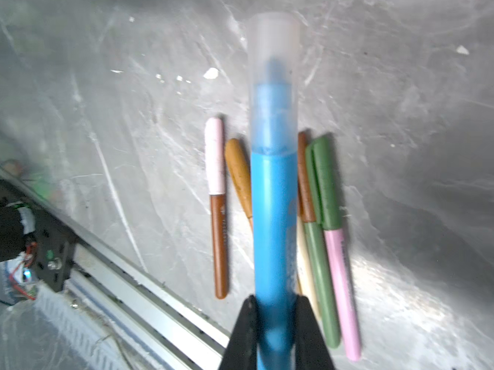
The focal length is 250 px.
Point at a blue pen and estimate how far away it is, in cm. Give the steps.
Position in the image: (273, 204)
Endpoints: (252, 204), (297, 204)
Size in the image = 297 - 252 = 45 px
True size ≈ 1.4 cm
Distance = focal length × true size / size in the image = 250 × 1.4 / 45 = 7.8 cm
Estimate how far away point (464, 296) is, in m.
0.143
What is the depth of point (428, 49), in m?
0.149
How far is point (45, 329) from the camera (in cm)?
31.4
